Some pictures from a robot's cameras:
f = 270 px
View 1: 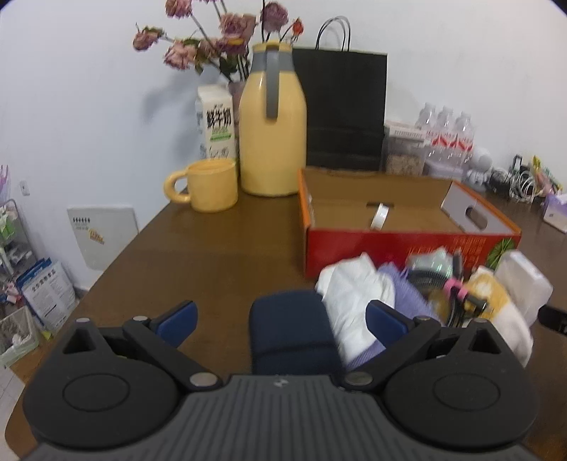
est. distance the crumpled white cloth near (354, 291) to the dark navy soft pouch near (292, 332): 7.5 cm
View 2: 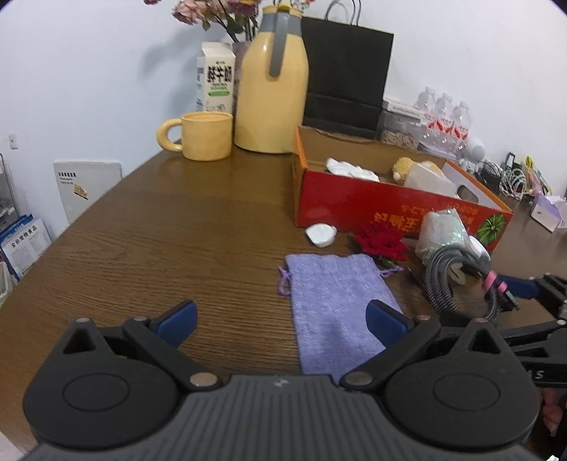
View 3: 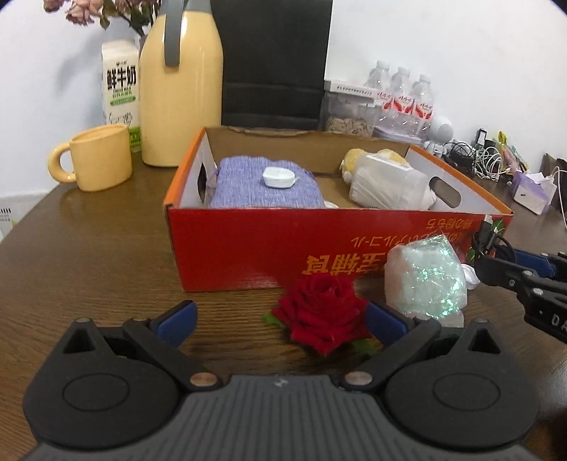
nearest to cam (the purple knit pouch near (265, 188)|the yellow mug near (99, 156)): the purple knit pouch
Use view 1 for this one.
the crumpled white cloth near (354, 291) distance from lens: 23.8 cm
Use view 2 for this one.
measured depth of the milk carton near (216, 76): 49.5 cm
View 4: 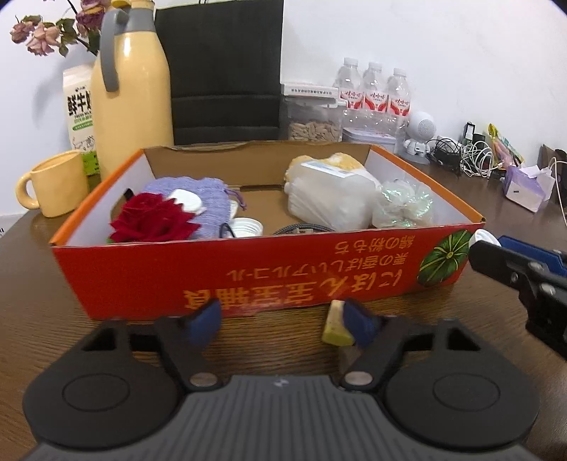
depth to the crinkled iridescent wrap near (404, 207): 20.9 cm
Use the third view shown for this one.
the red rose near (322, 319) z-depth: 14.4 cm
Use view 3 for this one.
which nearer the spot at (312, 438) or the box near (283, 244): the spot at (312, 438)
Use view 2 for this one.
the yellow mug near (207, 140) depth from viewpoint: 42.4 cm
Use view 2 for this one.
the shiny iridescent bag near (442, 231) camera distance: 23.8 cm
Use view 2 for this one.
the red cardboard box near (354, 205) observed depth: 27.8 cm
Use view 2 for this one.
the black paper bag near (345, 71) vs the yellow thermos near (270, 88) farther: the black paper bag
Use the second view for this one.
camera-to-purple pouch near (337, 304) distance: 20.6 cm
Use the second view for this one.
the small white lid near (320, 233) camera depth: 27.5 cm
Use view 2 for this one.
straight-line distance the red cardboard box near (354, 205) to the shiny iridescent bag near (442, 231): 10.0 cm
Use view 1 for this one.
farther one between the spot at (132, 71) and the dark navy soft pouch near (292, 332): the spot at (132, 71)
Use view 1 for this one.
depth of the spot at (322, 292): 26.5 cm
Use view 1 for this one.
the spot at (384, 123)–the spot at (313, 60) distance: 23.2 cm
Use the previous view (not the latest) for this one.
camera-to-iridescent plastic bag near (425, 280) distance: 13.8 cm
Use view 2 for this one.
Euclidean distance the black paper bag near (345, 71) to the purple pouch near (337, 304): 55.2 cm
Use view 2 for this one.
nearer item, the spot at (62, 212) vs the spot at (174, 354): the spot at (174, 354)
